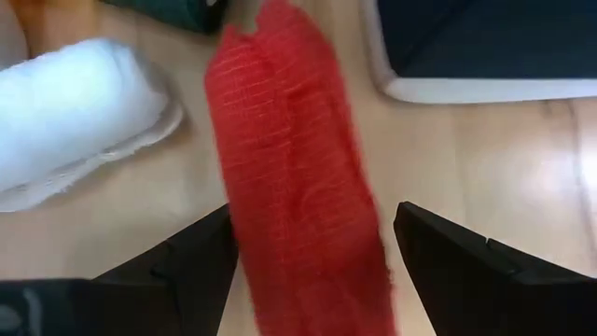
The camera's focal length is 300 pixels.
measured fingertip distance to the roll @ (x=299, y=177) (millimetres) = 23
